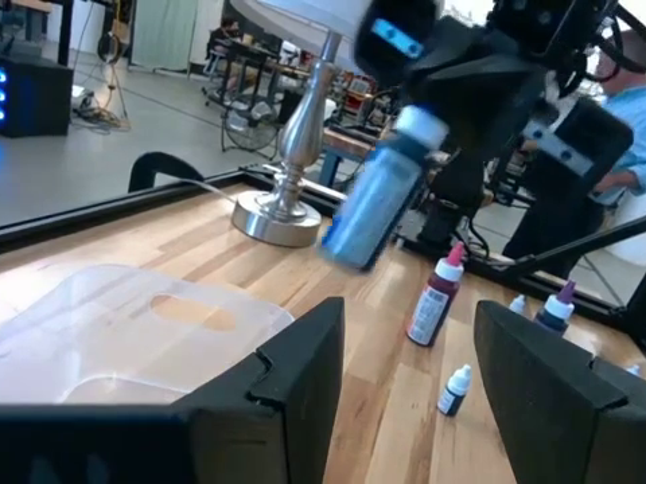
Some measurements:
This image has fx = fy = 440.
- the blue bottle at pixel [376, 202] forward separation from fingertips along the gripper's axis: 13.4 cm
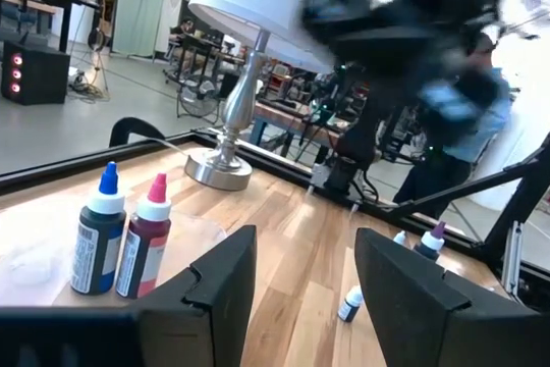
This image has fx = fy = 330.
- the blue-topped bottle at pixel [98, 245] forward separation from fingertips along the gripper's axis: 13.5 cm
